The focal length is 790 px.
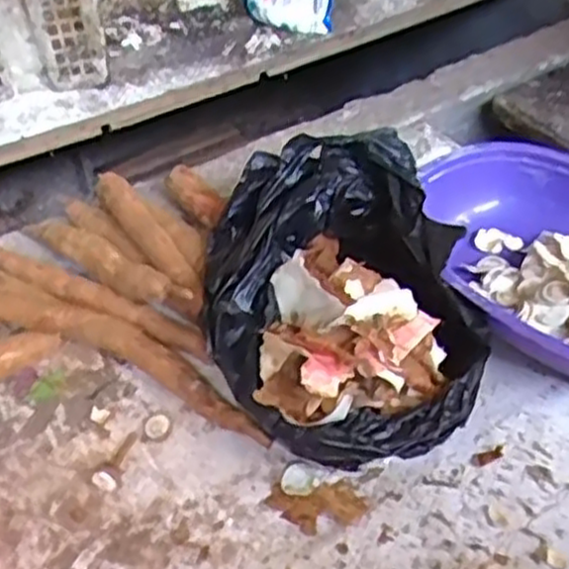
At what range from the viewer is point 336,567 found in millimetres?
537

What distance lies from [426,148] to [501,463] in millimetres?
402

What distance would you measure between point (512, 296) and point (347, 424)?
20.5 cm

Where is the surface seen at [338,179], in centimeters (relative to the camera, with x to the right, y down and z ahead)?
(4.7, -9.0, 67.0)

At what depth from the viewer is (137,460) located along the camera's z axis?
2.014 feet

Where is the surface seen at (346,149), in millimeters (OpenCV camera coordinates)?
(55, -119, 690)

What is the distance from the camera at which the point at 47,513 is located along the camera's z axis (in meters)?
0.589

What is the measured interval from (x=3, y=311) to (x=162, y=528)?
0.787 feet

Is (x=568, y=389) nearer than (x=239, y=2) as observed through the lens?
Yes

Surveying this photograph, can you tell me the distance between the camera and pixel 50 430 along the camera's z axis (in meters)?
0.639

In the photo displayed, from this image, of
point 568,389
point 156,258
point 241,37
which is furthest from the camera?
point 241,37

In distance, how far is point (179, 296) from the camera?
2.194 ft

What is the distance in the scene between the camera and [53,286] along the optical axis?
2.354 ft

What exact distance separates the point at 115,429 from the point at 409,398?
23.7 cm

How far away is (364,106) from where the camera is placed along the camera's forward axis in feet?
3.031

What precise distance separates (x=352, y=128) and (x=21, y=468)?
0.520 meters

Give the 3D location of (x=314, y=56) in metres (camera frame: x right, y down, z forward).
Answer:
(0.038, -0.294, 1.006)

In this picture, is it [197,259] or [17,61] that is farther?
[17,61]

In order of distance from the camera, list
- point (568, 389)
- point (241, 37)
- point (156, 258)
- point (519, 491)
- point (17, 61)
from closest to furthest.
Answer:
1. point (519, 491)
2. point (568, 389)
3. point (156, 258)
4. point (17, 61)
5. point (241, 37)

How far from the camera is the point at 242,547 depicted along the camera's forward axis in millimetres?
556

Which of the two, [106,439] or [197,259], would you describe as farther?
[197,259]

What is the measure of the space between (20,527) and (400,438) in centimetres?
28.1

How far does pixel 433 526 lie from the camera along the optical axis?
0.551 metres
